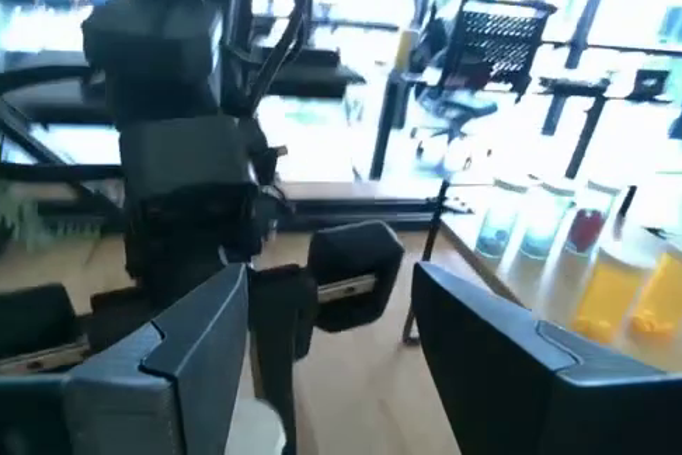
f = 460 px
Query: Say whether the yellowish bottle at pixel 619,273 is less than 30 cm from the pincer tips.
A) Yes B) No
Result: A)
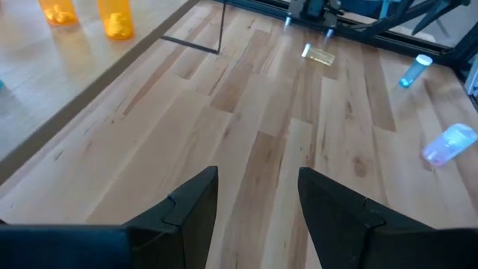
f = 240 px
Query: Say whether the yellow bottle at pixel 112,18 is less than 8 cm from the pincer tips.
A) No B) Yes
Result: A)
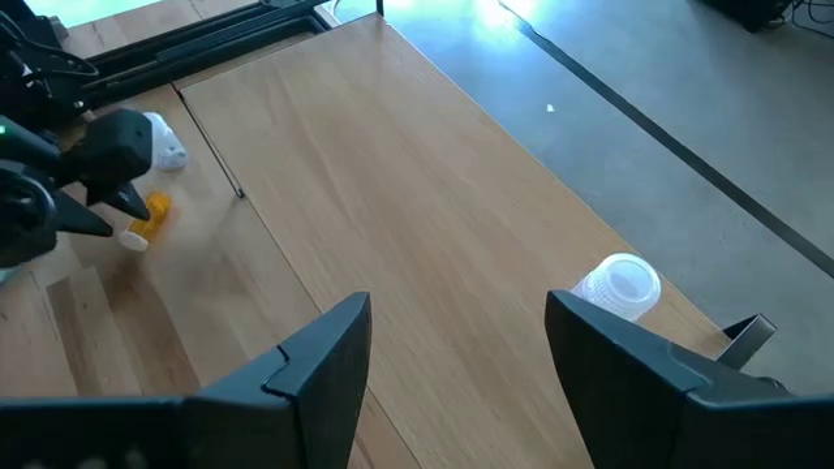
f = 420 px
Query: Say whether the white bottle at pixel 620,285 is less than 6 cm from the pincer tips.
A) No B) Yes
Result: A)
